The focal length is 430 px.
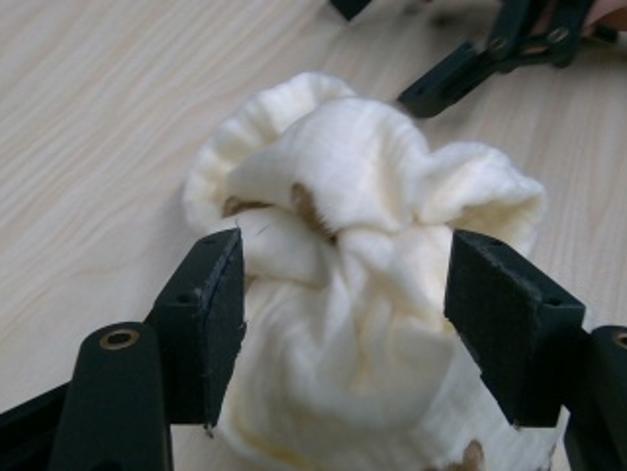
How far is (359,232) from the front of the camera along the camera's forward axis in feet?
0.385

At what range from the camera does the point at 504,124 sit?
230 millimetres

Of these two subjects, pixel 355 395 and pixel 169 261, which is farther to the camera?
pixel 169 261

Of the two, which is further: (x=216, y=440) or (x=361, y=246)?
(x=216, y=440)

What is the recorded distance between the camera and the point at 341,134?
11.8 centimetres

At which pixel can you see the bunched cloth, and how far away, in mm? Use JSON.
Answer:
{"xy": [355, 167], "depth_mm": 123}

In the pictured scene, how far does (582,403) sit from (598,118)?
0.762 feet

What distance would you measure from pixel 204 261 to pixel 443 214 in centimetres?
6.4

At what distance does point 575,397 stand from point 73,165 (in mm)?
195

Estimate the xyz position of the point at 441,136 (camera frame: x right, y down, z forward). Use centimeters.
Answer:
(6.6, -5.1, 21.9)

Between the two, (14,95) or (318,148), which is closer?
(318,148)

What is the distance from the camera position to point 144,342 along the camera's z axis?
65mm

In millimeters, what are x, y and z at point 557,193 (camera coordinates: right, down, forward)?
(121, -21, 211)

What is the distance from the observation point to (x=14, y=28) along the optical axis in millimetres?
219

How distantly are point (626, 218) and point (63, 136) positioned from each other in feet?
0.887

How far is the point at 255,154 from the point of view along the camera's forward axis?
13.9 centimetres

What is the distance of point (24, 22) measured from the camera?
0.728 ft

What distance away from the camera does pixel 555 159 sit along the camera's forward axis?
0.222m
